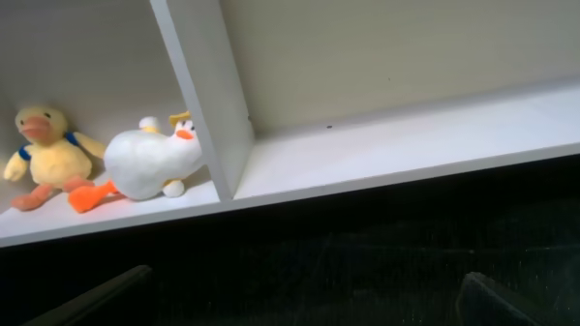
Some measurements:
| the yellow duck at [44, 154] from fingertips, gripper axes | 33.4 cm to the left, 8.6 cm down and 27.8 cm forward. |
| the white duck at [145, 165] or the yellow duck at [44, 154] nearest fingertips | The white duck. |
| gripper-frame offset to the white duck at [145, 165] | 16.8 cm to the left, 6.7 cm down and 21.0 cm forward. |
